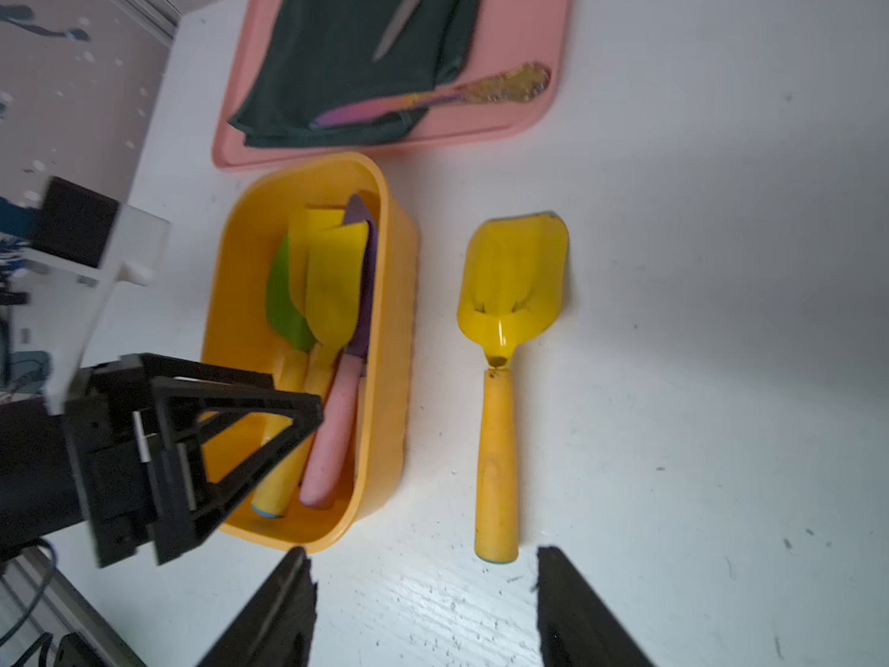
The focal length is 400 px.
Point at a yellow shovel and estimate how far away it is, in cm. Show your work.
Location: (519, 248)
Endpoints: (475, 538), (523, 217)
Size in the image = sqrt((523 - 475)**2 + (538 - 217)**2) = 325 px
Actual size ~ 19.0 cm
Distance = focal length * actual size / size in the image = 400 * 19.0 / 325 = 23.4 cm
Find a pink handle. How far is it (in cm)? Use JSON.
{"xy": [332, 437], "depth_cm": 28.1}
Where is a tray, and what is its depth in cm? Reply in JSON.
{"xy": [522, 12], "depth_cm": 30.4}
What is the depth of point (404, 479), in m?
0.282
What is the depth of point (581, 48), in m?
0.282
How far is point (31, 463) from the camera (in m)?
0.152
